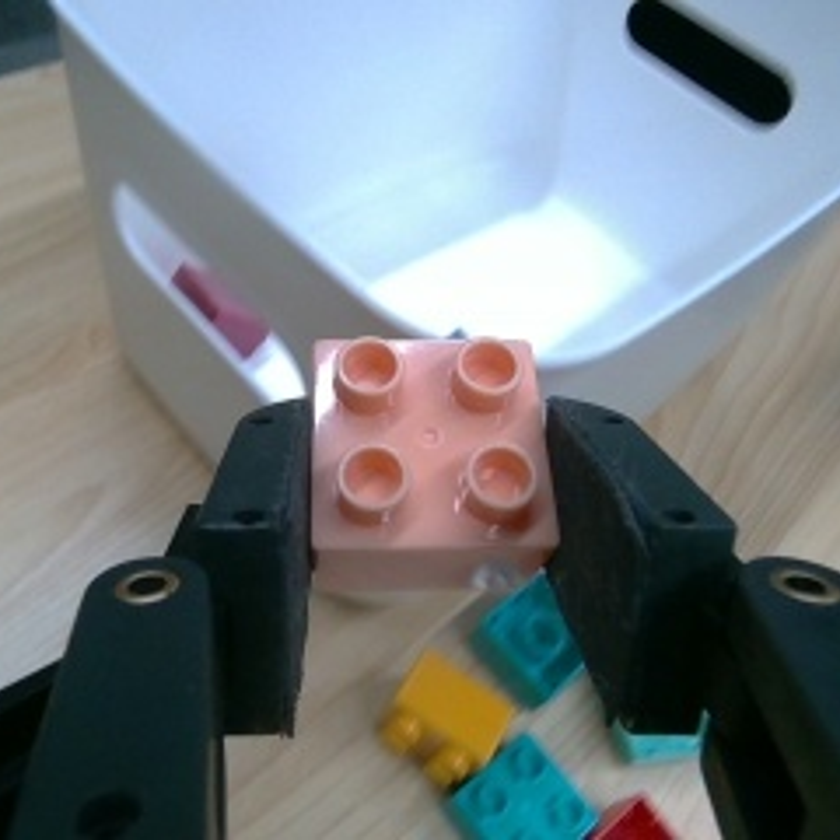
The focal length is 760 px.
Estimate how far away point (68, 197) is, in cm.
35.0
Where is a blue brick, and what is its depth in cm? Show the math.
Location: (526, 649)
Edge pixels: (501, 602), (562, 684)
Apparent span = sqrt((562 - 501)**2 + (684 - 602)**2) = 102 px
True span ~ 3.1 cm
Distance = focal length * true span / apparent span = 760 * 3.1 / 102 = 23.1 cm
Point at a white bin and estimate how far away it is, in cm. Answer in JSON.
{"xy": [439, 166], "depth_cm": 38.4}
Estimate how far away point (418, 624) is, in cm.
26.3
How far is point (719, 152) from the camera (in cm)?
32.7
